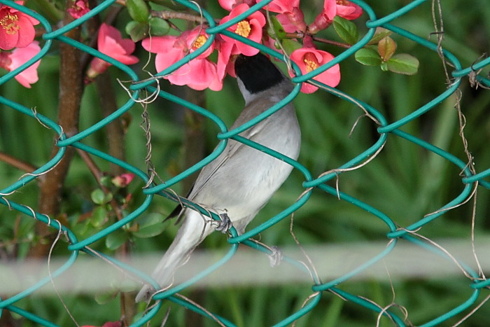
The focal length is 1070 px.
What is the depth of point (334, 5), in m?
0.434
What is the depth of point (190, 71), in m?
0.443
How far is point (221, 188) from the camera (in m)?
0.568
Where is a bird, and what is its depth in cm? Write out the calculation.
Pixel: (239, 166)
Endpoints: (146, 300), (285, 78)
Size in the image = √((285 - 146)² + (300 - 78)²) = 262 px
Actual size ≈ 13.8 cm
Distance from the camera = focal length · actual size / size in the image = 1070 · 13.8 / 262 = 56.4 cm
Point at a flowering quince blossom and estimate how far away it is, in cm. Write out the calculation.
Pixel: (178, 51)
Endpoints: (151, 37), (222, 85)
Size in the image = √((222 - 151)² + (85 - 37)²) = 86 px
Actual size ≈ 3.6 cm
Distance from the camera = focal length · actual size / size in the image = 1070 · 3.6 / 86 = 44.8 cm
